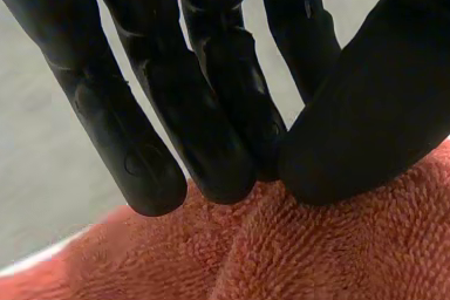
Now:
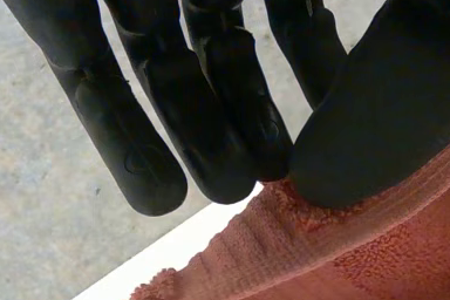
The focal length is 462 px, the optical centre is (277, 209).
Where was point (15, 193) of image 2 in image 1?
[47, 113]
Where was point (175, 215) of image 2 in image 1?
hidden
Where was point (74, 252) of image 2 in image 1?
[95, 182]
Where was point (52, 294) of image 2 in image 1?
[66, 220]
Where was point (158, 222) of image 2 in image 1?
hidden
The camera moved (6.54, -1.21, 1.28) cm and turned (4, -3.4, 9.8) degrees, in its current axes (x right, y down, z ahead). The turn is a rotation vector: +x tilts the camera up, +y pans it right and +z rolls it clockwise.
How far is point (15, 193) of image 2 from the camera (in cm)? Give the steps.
Match in image 1: (47, 113)
Lens distortion: small
Without the rotation = (47, 113) rotated by (-4, 3.4, -9.8) degrees = (72, 185)
Parallax in x = 72 − 15 = 57 px
Pixels from centre = 72 − 277 = -205 px
Depth = (focal length × move right − pixels from centre × move ahead) ÷ parallax = (462 × 6.54 − (-205) × 1.28) ÷ 57 = (3021.48 − (-262.4)) ÷ 57 = 3283.88 ÷ 57 = 57.6 cm
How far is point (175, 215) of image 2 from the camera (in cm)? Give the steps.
Match in image 1: hidden, so can't triangulate
Depth ≈ 64.0 cm
